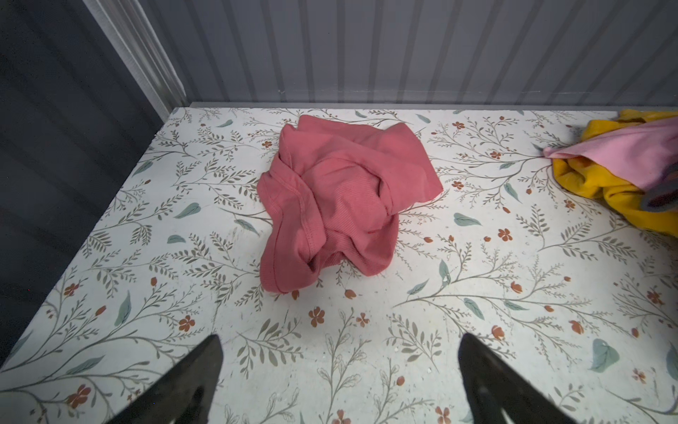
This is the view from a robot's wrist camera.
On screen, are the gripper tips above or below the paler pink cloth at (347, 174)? below
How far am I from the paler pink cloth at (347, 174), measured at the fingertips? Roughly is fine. 0.17 meters
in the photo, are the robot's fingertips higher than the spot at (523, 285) no
